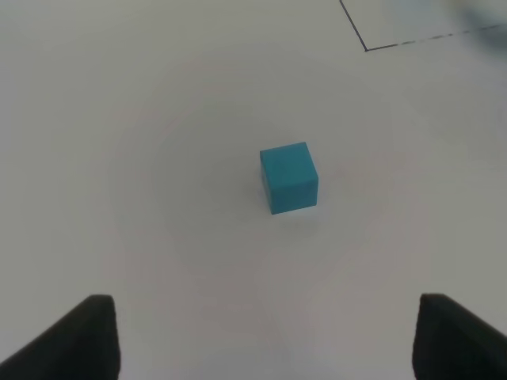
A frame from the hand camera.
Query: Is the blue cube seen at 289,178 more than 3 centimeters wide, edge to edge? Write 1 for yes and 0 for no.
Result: 1
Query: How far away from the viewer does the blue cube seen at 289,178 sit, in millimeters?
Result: 383
